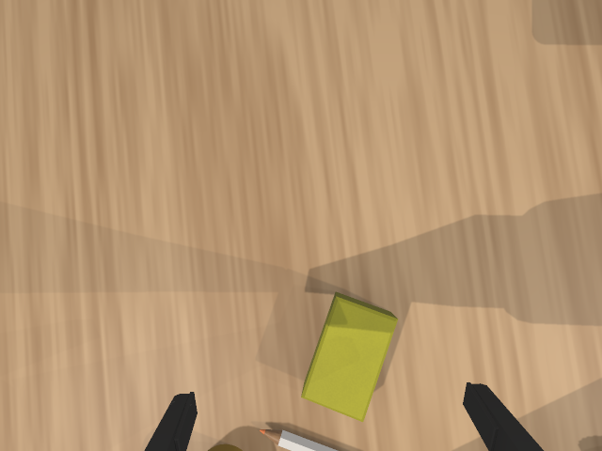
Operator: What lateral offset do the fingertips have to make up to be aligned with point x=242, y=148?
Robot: left by 3.8cm
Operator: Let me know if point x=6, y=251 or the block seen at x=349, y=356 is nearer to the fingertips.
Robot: the block seen at x=349, y=356
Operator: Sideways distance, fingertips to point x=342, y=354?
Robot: right by 0.9cm
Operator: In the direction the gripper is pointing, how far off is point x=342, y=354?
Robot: about 3.6cm
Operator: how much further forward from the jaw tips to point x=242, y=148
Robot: about 9.9cm
